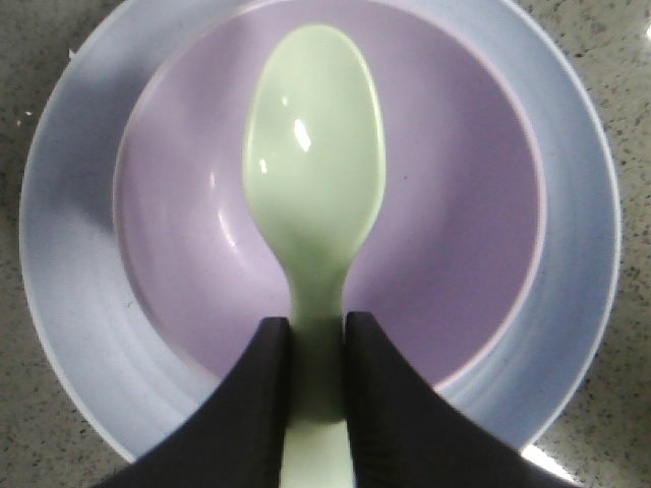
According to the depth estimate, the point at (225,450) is 66 millimeters from the camera.
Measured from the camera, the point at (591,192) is 205 millimeters away.
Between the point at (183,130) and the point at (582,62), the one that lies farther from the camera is the point at (582,62).
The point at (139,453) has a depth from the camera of 186 millimeters.
